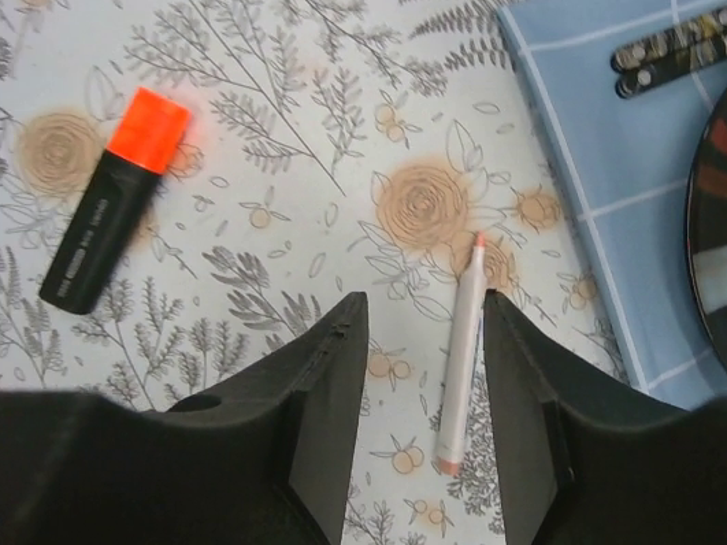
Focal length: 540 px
Would the orange cap at pixel [148, 134] make it through a 0.6in-wide passage? No
